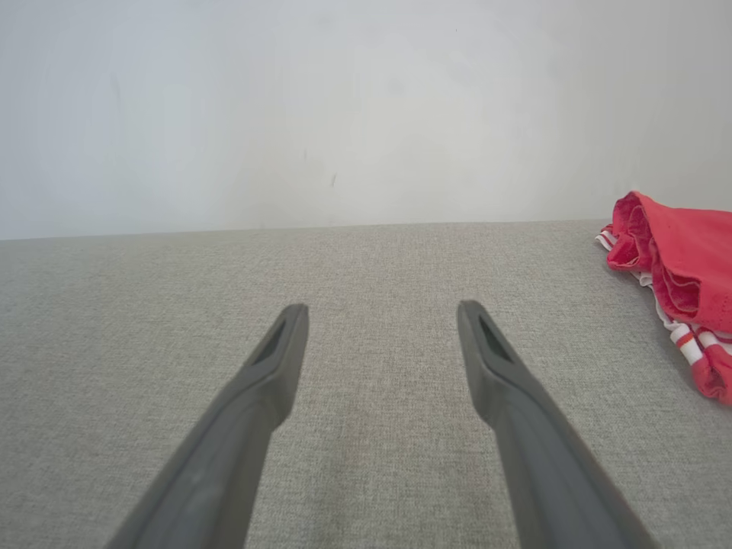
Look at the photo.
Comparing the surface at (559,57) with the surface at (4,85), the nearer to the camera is the surface at (559,57).
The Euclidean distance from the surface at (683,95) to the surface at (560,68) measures 156 millimeters.
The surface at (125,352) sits 233 millimeters from the camera.
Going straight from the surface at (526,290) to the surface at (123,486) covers 249 millimeters.
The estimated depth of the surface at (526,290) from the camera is 250 millimeters.
